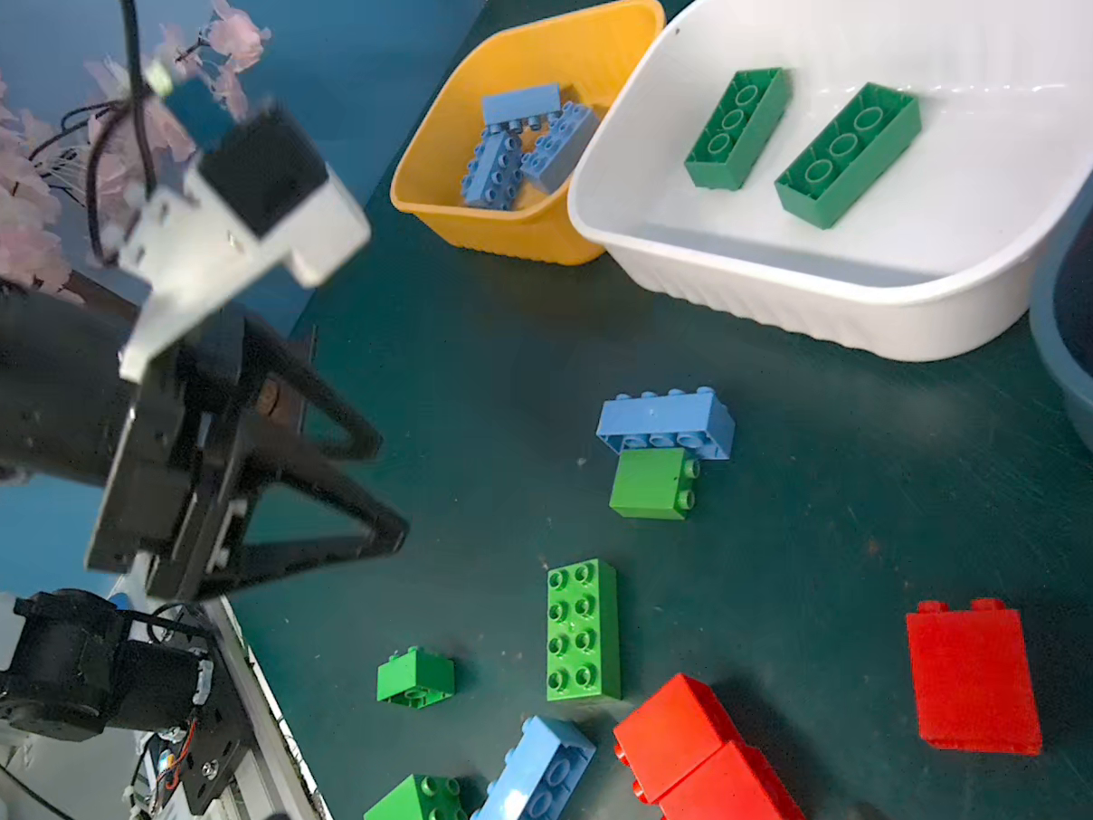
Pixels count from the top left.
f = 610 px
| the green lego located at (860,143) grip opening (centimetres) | 4 |
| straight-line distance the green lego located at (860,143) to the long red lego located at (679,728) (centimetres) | 28 |
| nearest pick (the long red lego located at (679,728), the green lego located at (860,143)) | long red lego |
